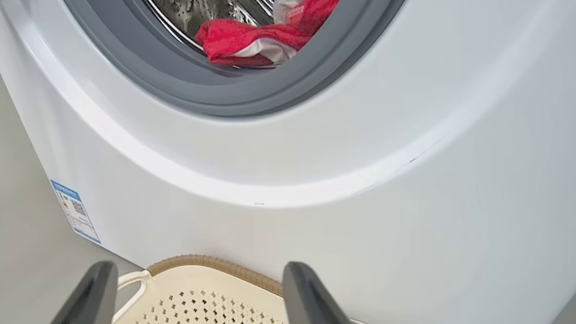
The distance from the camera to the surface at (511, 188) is 28.2 cm.
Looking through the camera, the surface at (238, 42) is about 41.9 cm away.
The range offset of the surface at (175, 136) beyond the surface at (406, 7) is 15.5 cm.
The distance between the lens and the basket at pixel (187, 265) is 46.5 cm.
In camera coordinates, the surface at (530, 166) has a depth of 27.1 cm.
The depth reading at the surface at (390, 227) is 34.0 cm.
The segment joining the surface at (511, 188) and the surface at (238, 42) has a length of 25.9 cm.
